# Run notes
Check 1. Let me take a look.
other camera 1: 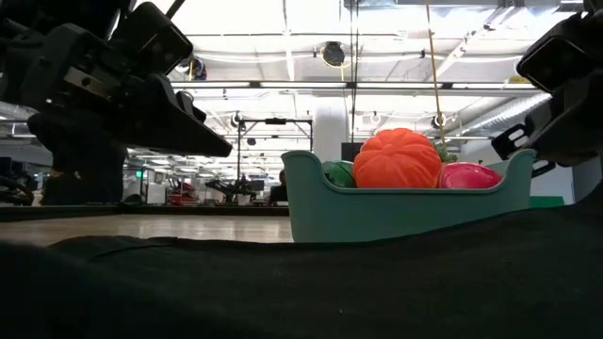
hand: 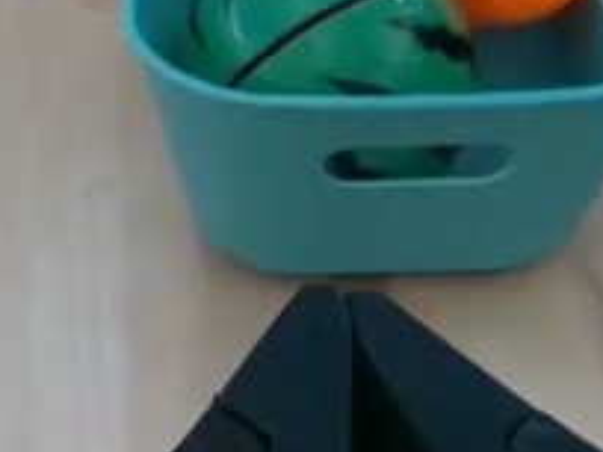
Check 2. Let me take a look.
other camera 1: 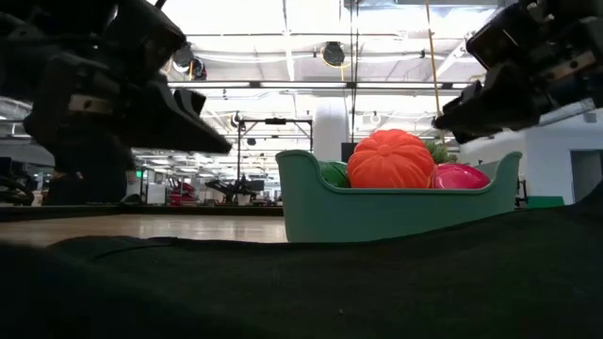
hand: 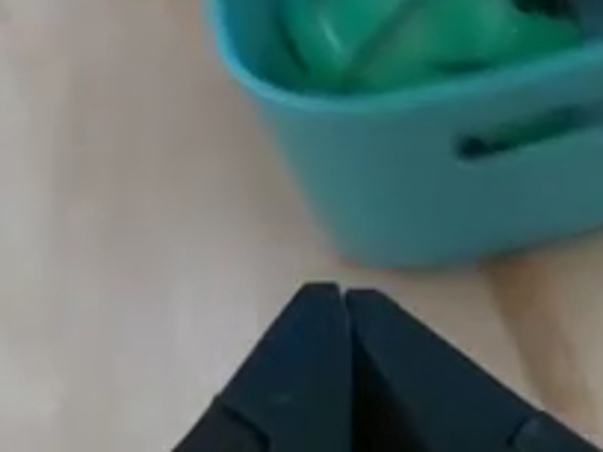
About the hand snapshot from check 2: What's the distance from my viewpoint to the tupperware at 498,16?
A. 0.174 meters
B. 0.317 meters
A. 0.174 meters

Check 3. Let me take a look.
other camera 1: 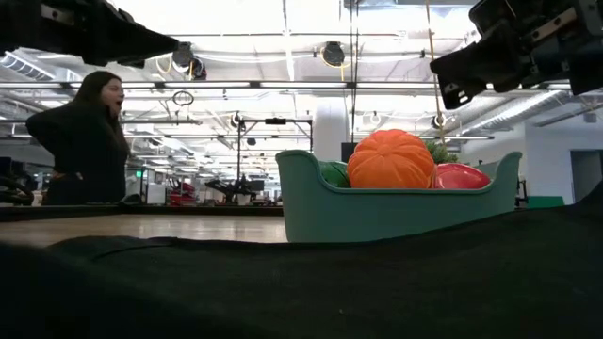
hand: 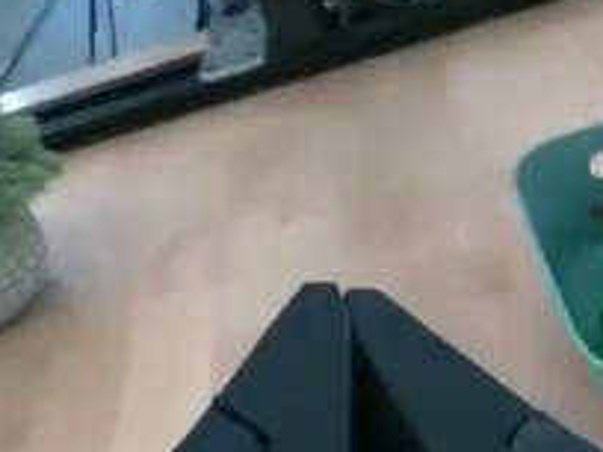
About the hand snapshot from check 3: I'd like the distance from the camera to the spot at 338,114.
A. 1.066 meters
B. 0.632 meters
B. 0.632 meters

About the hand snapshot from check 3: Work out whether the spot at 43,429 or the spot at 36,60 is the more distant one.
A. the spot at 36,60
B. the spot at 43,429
A. the spot at 36,60

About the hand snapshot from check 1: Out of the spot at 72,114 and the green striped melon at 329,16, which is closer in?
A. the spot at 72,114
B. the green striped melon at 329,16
B. the green striped melon at 329,16

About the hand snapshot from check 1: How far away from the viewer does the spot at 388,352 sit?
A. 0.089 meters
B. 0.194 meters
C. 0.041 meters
A. 0.089 meters

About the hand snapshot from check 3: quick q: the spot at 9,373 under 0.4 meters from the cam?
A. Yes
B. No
B. No

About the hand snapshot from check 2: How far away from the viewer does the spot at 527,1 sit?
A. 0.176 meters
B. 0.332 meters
A. 0.176 meters

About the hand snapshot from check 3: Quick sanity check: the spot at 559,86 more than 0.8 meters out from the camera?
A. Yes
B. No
B. No

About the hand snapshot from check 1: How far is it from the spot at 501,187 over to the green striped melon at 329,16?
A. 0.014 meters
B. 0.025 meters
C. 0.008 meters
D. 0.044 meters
D. 0.044 meters

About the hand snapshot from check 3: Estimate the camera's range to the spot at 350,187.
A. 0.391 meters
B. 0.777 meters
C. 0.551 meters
C. 0.551 meters

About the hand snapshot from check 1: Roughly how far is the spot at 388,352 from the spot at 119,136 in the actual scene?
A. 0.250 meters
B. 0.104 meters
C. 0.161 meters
C. 0.161 meters

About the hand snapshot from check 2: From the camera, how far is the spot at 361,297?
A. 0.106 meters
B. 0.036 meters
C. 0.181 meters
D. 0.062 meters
A. 0.106 meters

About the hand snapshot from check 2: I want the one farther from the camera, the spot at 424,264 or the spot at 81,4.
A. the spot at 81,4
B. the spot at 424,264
A. the spot at 81,4

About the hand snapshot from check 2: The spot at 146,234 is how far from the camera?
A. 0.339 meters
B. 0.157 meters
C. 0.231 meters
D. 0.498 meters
C. 0.231 meters

